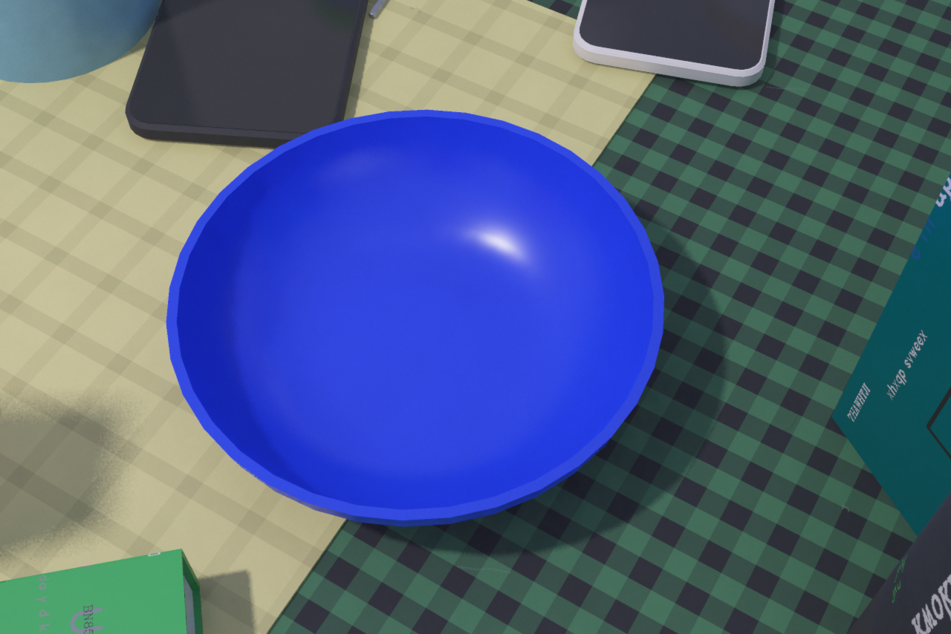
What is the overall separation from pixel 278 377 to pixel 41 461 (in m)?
0.074

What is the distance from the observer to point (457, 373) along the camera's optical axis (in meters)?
0.377

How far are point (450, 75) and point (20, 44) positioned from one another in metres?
0.155

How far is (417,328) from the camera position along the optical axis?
1.268ft

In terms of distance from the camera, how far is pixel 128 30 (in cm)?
45.6

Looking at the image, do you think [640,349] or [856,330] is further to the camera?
[856,330]

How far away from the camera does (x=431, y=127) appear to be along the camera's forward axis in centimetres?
39.4

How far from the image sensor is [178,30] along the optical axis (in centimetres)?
45.6

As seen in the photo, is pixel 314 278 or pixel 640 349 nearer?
pixel 640 349

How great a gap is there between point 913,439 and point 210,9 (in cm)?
29.6

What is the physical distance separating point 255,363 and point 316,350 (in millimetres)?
20

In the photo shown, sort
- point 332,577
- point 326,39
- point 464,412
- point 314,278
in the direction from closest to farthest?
point 332,577
point 464,412
point 314,278
point 326,39

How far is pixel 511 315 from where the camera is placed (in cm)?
38.9

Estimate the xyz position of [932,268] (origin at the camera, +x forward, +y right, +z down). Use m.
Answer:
(0.298, 0.112, -0.012)

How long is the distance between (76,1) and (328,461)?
0.197m

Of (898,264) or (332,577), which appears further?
(898,264)

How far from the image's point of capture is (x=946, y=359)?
0.307m

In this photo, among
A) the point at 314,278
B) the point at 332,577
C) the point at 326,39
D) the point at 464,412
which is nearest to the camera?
the point at 332,577

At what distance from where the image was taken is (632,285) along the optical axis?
367mm

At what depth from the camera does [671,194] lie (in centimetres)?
42.3

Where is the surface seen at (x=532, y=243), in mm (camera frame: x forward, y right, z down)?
(396, 18, -24)

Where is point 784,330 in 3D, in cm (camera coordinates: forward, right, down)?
(39.2, 9.9, 0.4)

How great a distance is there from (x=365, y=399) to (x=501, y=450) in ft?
0.148
